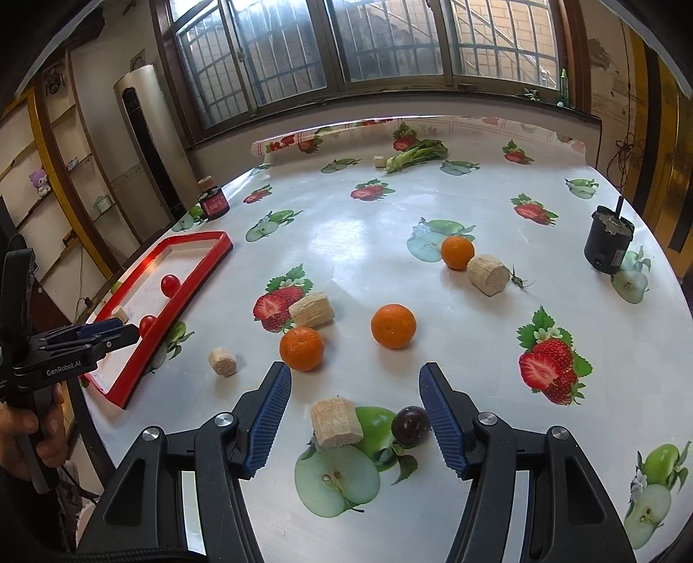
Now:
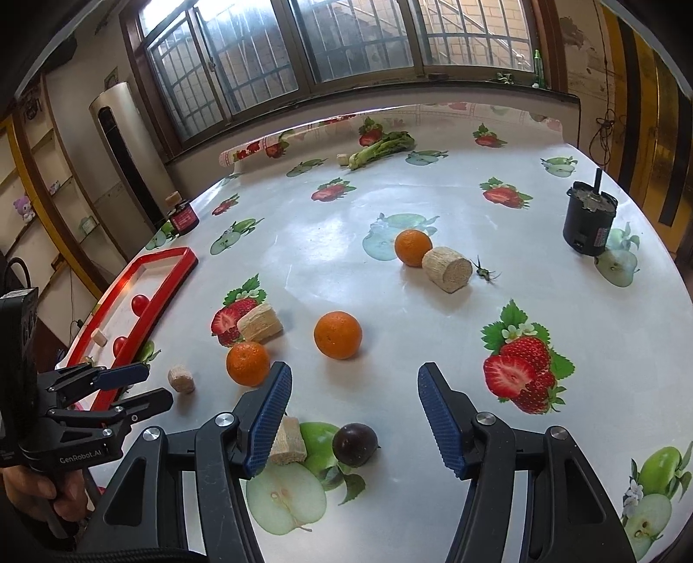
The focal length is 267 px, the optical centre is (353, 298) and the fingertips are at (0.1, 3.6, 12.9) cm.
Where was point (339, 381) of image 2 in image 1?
[393, 369]
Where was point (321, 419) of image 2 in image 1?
[375, 404]
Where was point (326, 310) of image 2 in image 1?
[384, 302]
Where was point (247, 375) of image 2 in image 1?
[304, 360]
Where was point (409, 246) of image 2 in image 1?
[456, 251]
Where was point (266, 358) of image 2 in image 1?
[321, 344]
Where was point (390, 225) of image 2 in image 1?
[431, 230]
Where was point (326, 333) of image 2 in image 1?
[386, 324]
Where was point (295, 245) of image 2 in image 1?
[340, 240]
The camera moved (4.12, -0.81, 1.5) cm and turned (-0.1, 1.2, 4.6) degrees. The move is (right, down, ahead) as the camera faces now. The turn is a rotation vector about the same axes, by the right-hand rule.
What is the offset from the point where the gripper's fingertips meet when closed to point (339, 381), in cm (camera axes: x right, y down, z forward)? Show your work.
Same point in image 1: (393, 369)
Lens distortion: small
Corrected for the turn = (393, 369) rotated by (0.1, -1.2, -4.6) degrees = (393, 365)
Parallax in x = 393 - 339 = 54 px
Pixels from centre = 393 - 353 = 40 px
Depth = (focal length * move right - pixels from centre * move ahead) / parallax = (267 * 4.12 - 40 * 1.5) / 54 = (1100.04 - 60) / 54 = 1040.04 / 54 = 19.3 cm
Right of the camera ~ -1.1 cm
Down from the camera ~ 6.2 cm
From the fingertips = (right, down, depth) - fingertips = (-1.1, 6.2, 19.3) - (0.1, 3.6, 12.9) = (-1.2, 2.6, 6.4) cm
Between the fingers? no
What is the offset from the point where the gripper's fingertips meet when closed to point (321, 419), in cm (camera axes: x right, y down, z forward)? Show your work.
Same point in image 1: (375, 404)
Lens distortion: too large to triangulate
Depth by eye ~ 17.2 cm
Right of the camera ~ -2.2 cm
Down from the camera ~ 8.5 cm
From the fingertips = (right, down, depth) - fingertips = (-2.2, 8.5, 17.2) - (0.1, 3.6, 12.9) = (-2.3, 4.9, 4.3) cm
Between the fingers? no
